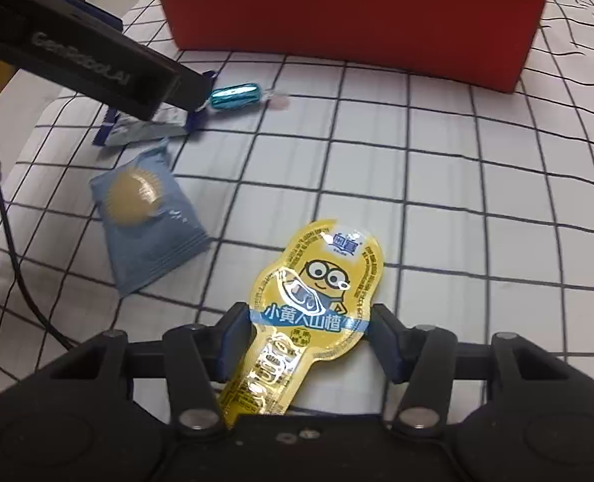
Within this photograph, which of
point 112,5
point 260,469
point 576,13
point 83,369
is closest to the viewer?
point 260,469

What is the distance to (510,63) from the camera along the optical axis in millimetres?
204

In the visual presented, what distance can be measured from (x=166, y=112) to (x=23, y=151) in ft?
0.506

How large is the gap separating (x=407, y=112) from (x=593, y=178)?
0.458 ft

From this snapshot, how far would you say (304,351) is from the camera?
0.441ft

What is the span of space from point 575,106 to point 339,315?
0.255m

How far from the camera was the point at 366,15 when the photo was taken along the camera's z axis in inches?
8.26

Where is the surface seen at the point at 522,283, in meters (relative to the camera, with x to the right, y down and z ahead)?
(0.117, 0.024, 0.169)

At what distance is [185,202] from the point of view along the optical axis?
7.90 inches

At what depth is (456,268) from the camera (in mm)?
177

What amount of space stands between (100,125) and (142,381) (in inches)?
7.74

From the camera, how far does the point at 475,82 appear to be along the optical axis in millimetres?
233

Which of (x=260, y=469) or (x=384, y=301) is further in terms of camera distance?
(x=384, y=301)

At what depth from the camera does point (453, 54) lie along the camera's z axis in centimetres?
21.6

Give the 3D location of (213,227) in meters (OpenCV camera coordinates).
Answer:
(-0.046, -0.007, 0.201)

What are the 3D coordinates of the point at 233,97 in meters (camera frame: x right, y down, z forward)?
(-0.042, -0.092, 0.227)

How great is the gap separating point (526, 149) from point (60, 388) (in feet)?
0.856

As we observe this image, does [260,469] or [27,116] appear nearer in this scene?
[260,469]

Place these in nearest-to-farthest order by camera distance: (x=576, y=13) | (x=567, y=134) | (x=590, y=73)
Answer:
(x=567, y=134) < (x=590, y=73) < (x=576, y=13)

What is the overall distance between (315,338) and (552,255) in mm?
142

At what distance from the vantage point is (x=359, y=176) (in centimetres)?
20.7

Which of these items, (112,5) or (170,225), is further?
(112,5)

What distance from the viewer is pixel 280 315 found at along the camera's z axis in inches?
5.58
